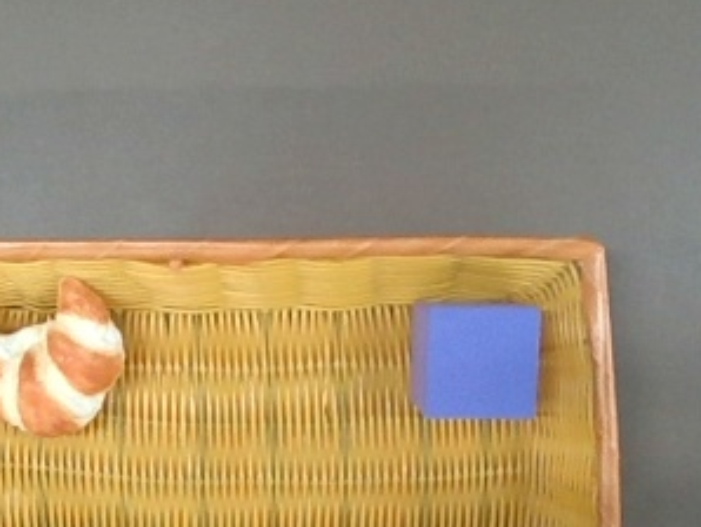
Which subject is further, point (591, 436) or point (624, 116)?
point (624, 116)

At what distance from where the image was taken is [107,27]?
55.1cm

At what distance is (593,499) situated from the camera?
49.0 cm

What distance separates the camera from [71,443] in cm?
53.1

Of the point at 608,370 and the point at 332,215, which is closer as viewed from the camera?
the point at 608,370

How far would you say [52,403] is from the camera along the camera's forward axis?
0.492 m

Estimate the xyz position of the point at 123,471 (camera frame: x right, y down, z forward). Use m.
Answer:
(-0.137, 0.125, 0.534)

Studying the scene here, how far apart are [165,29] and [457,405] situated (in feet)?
0.915

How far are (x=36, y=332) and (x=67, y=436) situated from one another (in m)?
0.069

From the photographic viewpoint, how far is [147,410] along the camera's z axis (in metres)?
0.537

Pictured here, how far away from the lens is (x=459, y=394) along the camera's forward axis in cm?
48.3

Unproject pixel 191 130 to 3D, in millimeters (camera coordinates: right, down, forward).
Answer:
(-95, -78, 551)

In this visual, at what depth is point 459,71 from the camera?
0.560 metres

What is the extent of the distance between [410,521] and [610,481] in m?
0.123

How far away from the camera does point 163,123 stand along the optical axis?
550mm

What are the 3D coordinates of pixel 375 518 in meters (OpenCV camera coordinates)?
(0.015, 0.154, 0.538)

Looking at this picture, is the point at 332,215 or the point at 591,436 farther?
the point at 332,215

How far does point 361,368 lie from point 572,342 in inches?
4.88

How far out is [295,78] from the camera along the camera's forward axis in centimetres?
55.5

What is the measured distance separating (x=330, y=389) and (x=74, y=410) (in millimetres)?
149

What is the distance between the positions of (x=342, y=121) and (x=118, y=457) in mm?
241
